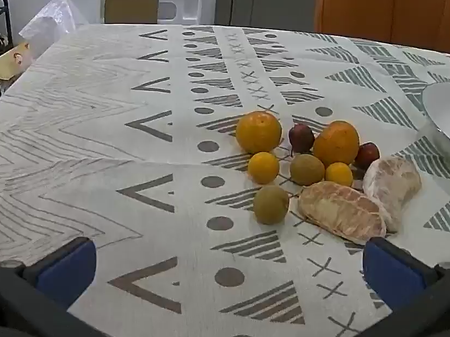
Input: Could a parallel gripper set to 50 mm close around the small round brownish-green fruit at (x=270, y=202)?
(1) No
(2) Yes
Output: 2
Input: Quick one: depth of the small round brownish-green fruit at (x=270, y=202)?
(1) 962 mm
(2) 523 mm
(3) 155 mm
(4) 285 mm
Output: 4
